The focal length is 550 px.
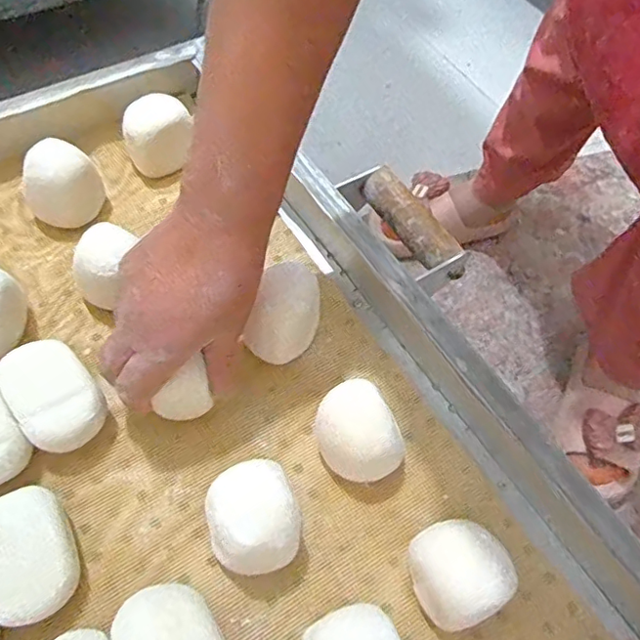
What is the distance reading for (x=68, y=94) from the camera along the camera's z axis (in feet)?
1.548

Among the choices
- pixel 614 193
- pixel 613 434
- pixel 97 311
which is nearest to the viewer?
pixel 97 311

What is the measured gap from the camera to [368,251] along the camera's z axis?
42.4 cm

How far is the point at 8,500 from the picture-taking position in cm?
31.9

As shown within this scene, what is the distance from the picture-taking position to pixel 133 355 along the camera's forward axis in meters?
0.318

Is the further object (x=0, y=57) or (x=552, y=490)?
(x=0, y=57)

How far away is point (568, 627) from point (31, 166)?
48.7 centimetres

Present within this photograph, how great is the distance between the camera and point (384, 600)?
344 mm

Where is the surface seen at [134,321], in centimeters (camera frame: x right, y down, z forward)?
(-10.5, 0.1, 30.9)

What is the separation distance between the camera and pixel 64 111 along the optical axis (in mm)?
476

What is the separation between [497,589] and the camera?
0.993 ft

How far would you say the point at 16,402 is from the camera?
34.0 cm

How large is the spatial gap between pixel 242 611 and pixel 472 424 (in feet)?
0.655

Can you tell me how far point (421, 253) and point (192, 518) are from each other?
0.268 m

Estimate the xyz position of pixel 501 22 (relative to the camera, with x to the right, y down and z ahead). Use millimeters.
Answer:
(393, -642, 1237)

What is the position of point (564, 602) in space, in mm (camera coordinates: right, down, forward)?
(153, 177, 346)

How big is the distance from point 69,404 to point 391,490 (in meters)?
0.219

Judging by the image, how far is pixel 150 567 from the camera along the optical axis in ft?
1.104

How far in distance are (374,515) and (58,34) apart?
97.2cm

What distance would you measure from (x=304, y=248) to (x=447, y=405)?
17.3cm

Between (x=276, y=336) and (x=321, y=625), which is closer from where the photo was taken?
(x=321, y=625)

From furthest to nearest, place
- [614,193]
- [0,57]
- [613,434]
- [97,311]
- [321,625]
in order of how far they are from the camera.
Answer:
1. [614,193]
2. [0,57]
3. [613,434]
4. [97,311]
5. [321,625]

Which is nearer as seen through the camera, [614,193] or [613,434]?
[613,434]
